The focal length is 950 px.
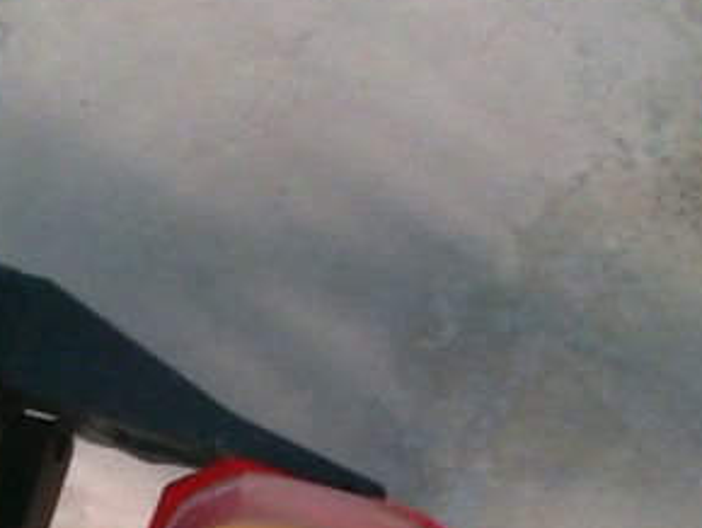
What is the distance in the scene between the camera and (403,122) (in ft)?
1.272

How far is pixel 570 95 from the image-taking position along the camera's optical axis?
1.279ft

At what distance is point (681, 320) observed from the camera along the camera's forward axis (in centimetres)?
35.3

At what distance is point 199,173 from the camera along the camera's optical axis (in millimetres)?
382

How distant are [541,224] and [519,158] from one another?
0.093 feet

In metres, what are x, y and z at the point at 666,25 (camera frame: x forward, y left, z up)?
(0.400, -0.125, 0.094)

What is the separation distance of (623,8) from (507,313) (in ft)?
0.459

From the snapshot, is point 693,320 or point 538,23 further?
point 538,23

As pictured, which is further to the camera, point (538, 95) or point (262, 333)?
point (538, 95)

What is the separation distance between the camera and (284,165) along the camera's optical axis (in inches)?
15.06

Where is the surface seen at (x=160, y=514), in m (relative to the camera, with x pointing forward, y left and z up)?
(0.165, 0.034, -0.045)

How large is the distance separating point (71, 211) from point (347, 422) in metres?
0.141

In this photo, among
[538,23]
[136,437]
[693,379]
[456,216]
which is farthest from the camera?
[538,23]

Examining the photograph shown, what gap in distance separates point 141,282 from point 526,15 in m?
0.190

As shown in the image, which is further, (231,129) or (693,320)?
(231,129)

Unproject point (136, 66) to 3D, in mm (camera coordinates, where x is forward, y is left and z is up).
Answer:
(403, 91, 83)

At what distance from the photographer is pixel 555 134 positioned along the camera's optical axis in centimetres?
38.4

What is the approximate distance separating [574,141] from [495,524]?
0.151 metres

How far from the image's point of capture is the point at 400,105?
0.391 metres

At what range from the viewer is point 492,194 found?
0.374 metres

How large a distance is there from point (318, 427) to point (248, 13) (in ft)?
0.596

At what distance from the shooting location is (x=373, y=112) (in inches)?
15.36

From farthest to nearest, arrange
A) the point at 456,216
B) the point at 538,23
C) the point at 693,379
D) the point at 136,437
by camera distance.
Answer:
the point at 538,23
the point at 456,216
the point at 693,379
the point at 136,437
